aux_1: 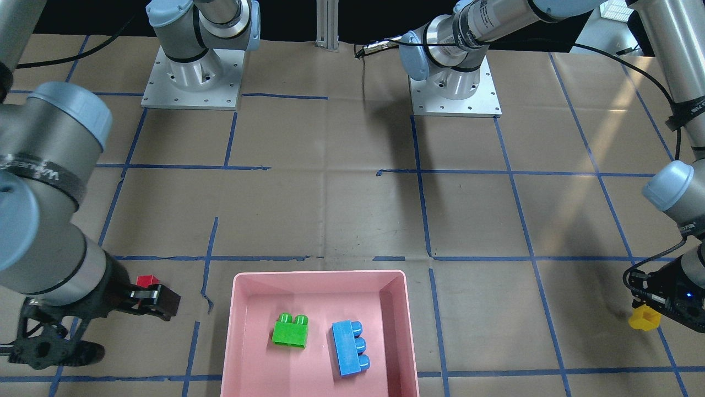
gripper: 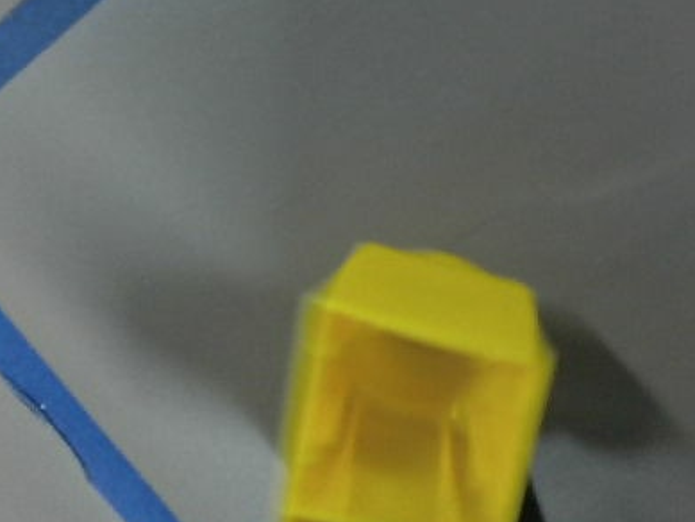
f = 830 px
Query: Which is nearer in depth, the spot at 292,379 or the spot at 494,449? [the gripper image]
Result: spot at 494,449
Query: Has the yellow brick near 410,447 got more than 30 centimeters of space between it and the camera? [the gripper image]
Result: no
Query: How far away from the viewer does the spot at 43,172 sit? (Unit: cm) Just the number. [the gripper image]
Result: 17.7
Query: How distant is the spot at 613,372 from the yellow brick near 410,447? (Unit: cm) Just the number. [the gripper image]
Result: 4.7
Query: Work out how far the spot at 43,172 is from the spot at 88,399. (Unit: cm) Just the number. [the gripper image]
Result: 5.1
